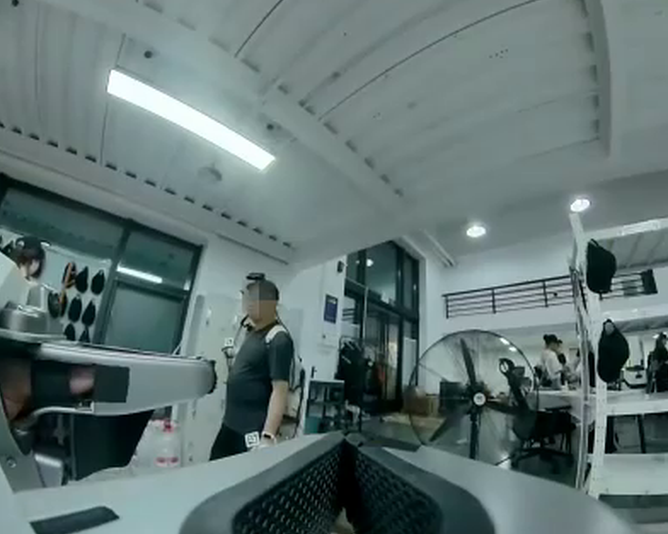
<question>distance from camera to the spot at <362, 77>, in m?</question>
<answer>1.51</answer>
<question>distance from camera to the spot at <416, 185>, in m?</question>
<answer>2.41</answer>
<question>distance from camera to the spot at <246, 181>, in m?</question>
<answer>2.57</answer>
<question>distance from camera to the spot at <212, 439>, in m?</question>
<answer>2.08</answer>
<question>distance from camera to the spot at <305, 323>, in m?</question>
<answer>3.74</answer>
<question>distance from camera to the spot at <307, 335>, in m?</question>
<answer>3.71</answer>
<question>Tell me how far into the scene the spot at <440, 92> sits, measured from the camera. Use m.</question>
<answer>1.53</answer>
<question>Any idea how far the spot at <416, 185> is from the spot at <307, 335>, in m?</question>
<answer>2.52</answer>
